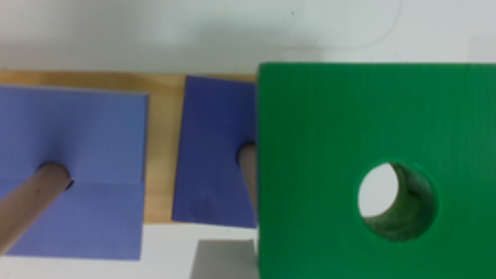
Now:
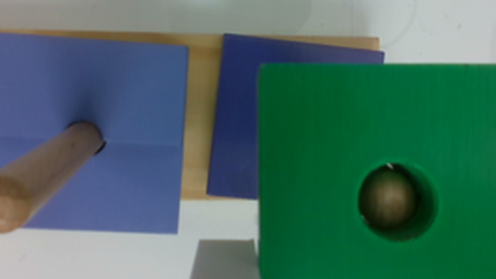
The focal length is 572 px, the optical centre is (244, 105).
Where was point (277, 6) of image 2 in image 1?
[240, 45]
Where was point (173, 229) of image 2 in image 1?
[136, 256]
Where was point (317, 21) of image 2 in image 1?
[276, 59]
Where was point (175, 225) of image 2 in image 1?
[137, 252]
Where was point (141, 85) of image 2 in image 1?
[104, 130]
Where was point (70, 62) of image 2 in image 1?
[41, 111]
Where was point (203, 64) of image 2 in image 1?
[169, 100]
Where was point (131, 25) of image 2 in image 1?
[105, 63]
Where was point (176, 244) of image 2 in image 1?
[148, 263]
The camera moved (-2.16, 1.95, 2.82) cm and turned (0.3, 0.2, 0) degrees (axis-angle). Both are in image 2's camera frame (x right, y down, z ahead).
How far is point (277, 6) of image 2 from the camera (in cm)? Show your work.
In image 1: (240, 45)
Lens distortion: small
Corrected for the turn = (240, 45) rotated by (-0.3, -0.2, 0) degrees = (238, 48)
Disparity in y = 48 − 6 = 42 px
Pixels from centre = 48 − 105 = -57 px
Depth = (focal length × move down − pixels from centre × move ahead) / disparity = (572 × 1.95 − (-57) × 2.82) / 42 = (1115.4 − (-160.74)) / 42 = 1276.14 / 42 = 30.4 cm
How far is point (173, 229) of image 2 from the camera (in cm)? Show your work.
In image 1: (136, 256)
Lens distortion: small
Corrected for the turn = (136, 256) rotated by (-0.3, -0.2, 0) degrees = (134, 259)
Disparity in x = 134 − 173 = -39 px
Pixels from centre = 134 − 244 = -110 px
Depth = (focal length × move right − pixels from centre × move ahead) / disparity = (572 × (-2.16) − (-110) × 2.82) / (-39) = (-1235.52 − (-310.2)) / (-39) = -925.32 / (-39) = 23.7 cm
